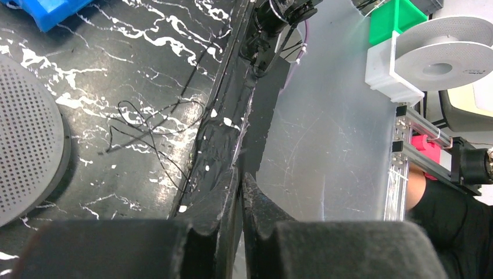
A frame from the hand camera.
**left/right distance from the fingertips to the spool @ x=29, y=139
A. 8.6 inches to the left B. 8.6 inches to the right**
A. 8.6 inches to the left

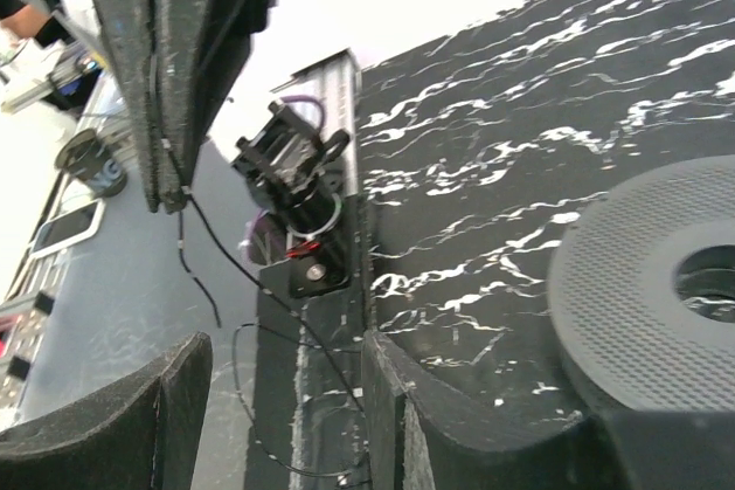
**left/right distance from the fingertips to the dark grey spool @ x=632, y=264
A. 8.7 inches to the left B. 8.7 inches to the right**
B. 8.7 inches to the right

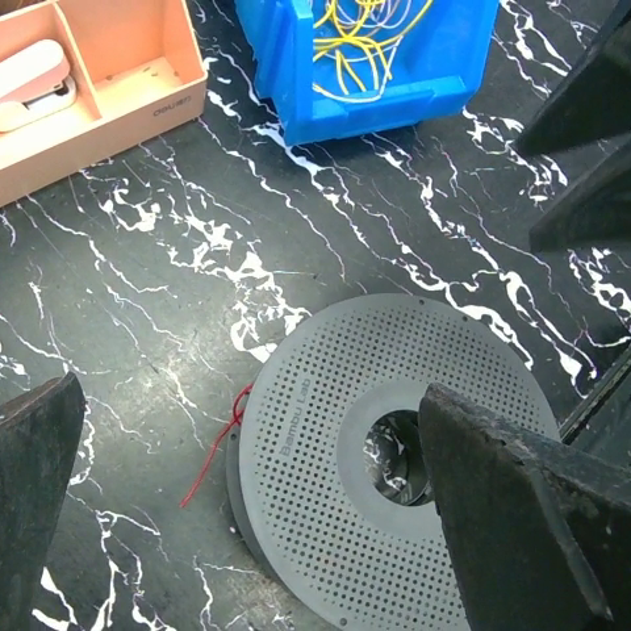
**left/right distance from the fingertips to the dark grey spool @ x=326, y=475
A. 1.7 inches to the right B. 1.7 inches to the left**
A. 1.7 inches to the right

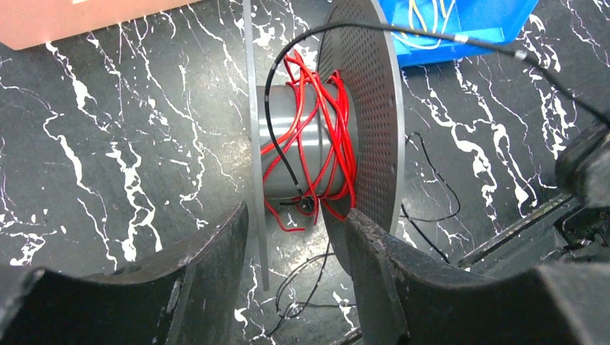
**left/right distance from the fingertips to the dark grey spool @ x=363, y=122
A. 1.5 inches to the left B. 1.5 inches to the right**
B. 1.5 inches to the right

